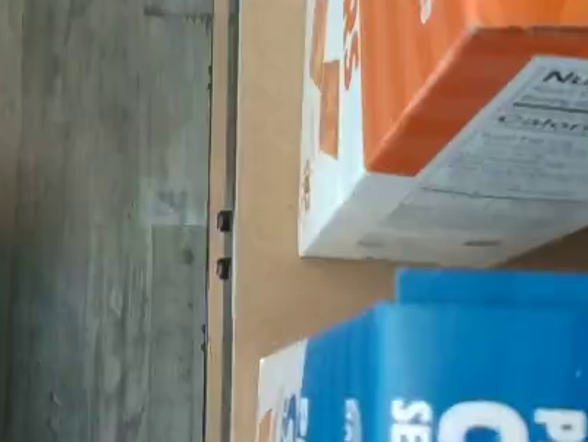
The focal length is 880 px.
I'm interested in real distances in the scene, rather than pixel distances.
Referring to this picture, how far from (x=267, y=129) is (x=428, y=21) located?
0.630 feet

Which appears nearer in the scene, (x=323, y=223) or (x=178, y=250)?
(x=323, y=223)

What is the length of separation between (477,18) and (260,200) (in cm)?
21.0

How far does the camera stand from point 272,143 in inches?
13.00

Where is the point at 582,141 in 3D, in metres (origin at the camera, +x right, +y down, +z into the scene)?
(0.054, -0.015, 0.164)

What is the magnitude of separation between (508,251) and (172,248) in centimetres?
77.7

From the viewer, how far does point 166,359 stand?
1.010 meters

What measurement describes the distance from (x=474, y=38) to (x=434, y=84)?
0.76 inches

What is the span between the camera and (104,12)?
108.3 centimetres

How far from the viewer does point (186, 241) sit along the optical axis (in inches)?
40.93

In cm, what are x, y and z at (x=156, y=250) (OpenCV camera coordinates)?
(-16.1, 3.4, 103.4)

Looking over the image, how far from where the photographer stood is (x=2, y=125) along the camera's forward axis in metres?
1.041

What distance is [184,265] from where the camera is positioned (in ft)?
3.392

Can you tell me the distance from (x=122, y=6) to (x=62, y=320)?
1.268 ft

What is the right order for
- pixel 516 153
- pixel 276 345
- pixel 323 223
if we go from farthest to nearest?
pixel 276 345, pixel 323 223, pixel 516 153

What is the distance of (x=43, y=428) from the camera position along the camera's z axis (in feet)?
3.216

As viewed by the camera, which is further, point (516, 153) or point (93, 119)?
point (93, 119)

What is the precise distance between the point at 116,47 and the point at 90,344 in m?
0.356

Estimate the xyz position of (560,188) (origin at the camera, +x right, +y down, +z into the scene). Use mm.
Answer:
(61, -7, 200)

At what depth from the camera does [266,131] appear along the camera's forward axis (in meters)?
0.331

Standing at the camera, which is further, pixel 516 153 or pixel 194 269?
pixel 194 269

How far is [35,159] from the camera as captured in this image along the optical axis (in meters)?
1.038

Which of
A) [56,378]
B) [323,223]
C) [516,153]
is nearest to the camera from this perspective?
[516,153]
